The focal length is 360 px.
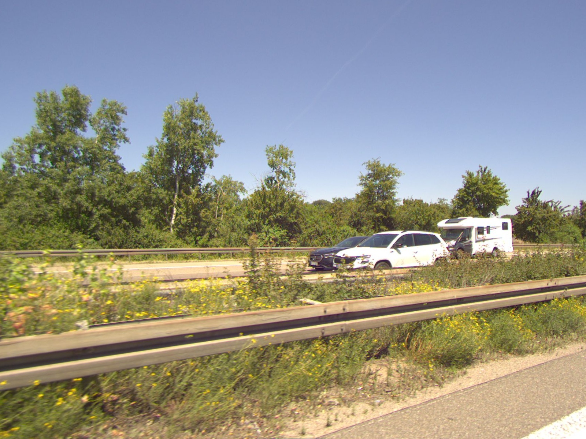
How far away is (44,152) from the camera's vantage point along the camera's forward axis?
2215 centimetres

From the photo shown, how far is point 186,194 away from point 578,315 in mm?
22895

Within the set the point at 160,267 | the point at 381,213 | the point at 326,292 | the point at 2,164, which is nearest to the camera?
the point at 326,292

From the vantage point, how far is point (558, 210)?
50885 millimetres

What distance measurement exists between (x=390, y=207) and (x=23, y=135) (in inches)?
1116

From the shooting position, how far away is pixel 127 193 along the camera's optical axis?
23112mm

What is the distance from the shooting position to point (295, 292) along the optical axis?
4039mm

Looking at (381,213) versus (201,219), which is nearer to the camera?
(201,219)

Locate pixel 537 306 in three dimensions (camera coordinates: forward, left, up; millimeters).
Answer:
(5301, -3631, -1235)

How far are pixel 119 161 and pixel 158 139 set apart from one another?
9.98ft

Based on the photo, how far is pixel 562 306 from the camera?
5.23 meters

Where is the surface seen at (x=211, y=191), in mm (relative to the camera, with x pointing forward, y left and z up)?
(29212, 6542, 2166)

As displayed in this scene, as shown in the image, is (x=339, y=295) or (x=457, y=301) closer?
(x=339, y=295)

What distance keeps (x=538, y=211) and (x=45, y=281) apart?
187 ft

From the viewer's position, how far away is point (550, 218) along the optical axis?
48.9 metres

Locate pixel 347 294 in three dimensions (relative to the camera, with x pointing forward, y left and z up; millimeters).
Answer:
(4179, -627, -843)

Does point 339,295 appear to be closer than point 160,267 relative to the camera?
Yes

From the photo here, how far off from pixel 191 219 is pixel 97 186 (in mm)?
6243

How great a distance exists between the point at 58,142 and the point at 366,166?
24.4 m

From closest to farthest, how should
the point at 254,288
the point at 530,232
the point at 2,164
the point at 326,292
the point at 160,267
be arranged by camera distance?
the point at 326,292 < the point at 254,288 < the point at 160,267 < the point at 2,164 < the point at 530,232

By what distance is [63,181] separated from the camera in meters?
21.0

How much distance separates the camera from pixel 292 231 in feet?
95.9

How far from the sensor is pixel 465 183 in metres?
41.5
